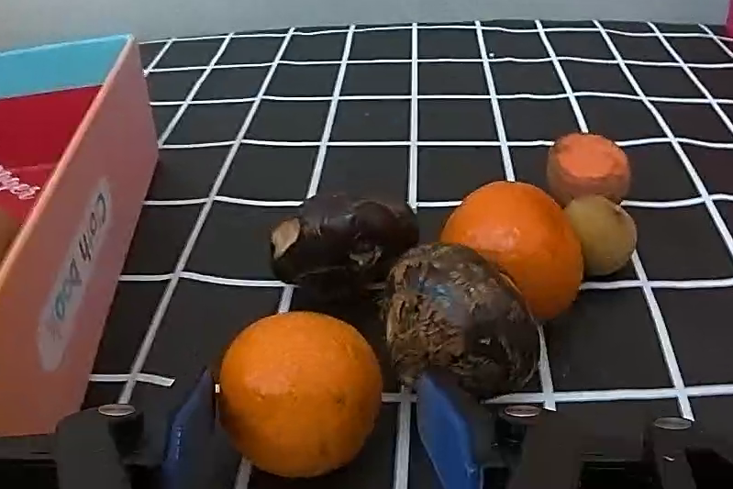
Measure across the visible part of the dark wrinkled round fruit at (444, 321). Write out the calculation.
True size ≈ 3.7 cm
Opposite edges: (384, 321), (534, 321)
Size in the image = 534 − 384 = 150 px
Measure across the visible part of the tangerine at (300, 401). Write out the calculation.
True size ≈ 3.6 cm
Opposite edges: (300, 311), (300, 476)
Size in the image = 476 − 311 = 165 px
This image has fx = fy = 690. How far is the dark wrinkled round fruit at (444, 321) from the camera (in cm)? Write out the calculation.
Depth = focal length × true size / size in the image = 690 × 3.7 / 150 = 17.0 cm
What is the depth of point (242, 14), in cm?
46.5
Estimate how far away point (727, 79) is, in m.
0.325
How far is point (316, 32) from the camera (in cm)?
42.1
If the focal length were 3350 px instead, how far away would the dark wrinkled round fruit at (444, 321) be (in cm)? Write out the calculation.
Depth = focal length × true size / size in the image = 3350 × 3.7 / 150 = 82.6 cm
